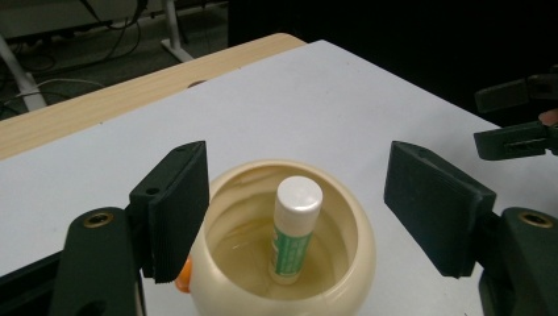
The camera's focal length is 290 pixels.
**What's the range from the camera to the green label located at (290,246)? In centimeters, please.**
Depth: 17.1 centimeters.

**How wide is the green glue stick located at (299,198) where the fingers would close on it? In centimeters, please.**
Close to 2.2 centimeters.

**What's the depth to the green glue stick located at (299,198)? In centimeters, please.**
It's 15.4 centimeters away.

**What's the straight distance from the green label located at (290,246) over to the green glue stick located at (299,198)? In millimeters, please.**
Just about 36 millimeters.

